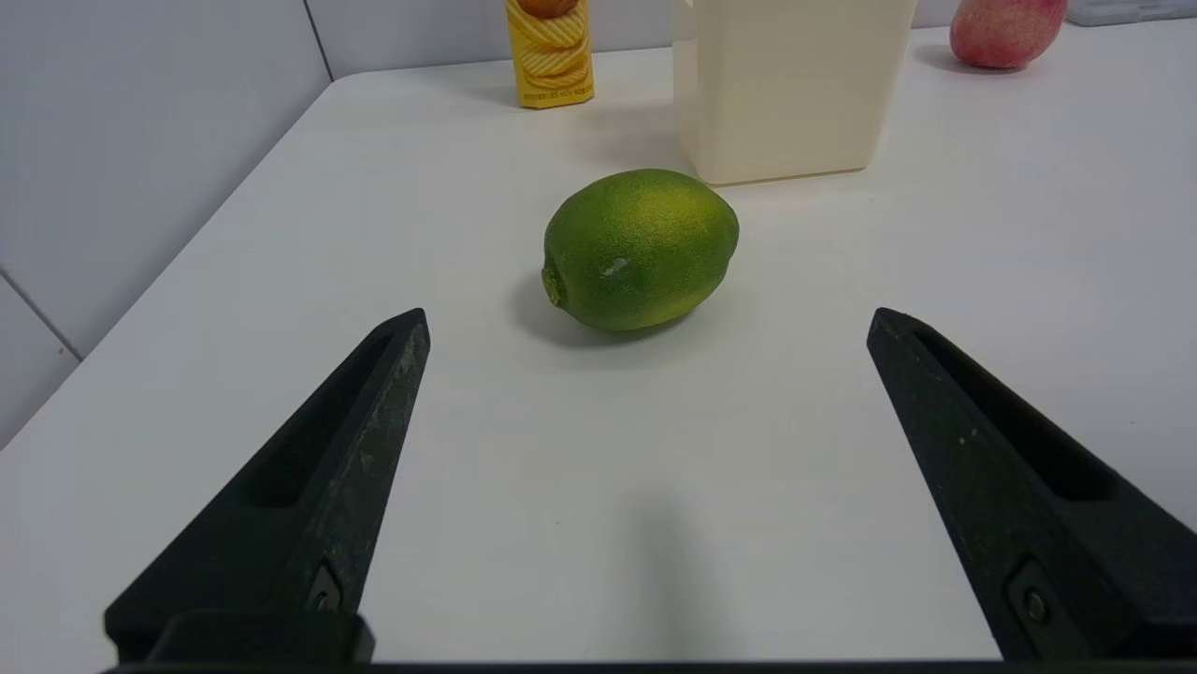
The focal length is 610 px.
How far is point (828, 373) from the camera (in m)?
0.256
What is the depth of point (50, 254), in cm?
29.4
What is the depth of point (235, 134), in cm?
44.1
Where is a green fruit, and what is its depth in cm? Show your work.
Pixel: (641, 235)
Endpoints: (545, 250), (733, 250)
Span in pixels = 733 - 545 = 188 px
True span: about 8.2 cm
Distance = focal length * true span / span in pixels = 610 * 8.2 / 188 = 26.6 cm
